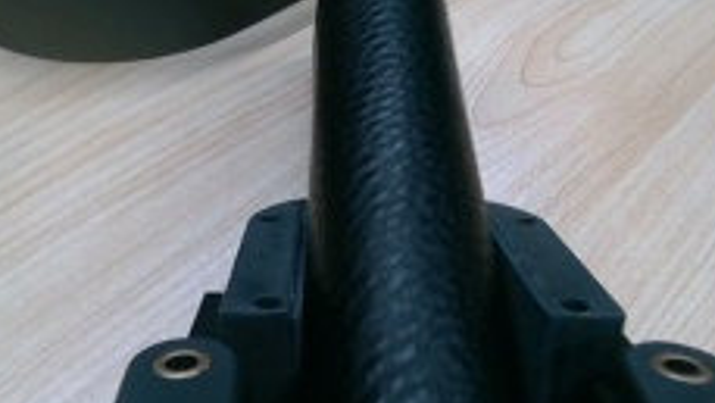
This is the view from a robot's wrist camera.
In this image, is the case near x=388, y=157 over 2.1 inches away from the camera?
yes
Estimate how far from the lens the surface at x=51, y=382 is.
6.2 inches
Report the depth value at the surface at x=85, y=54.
9.3 inches
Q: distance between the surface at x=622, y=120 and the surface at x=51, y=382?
7.5 inches
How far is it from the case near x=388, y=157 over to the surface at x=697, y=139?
6.8 inches
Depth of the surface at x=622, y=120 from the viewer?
9.1 inches
